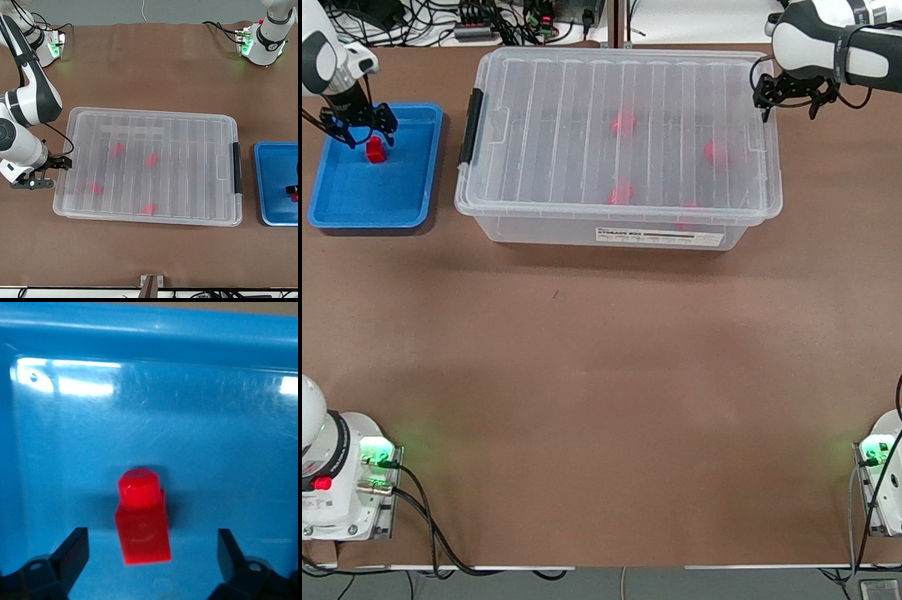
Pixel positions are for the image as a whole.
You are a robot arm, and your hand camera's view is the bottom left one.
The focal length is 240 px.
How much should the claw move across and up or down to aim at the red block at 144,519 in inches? Left by 0.2 inches, up by 0.9 inches
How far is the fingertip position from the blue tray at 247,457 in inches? Around 3.5 inches
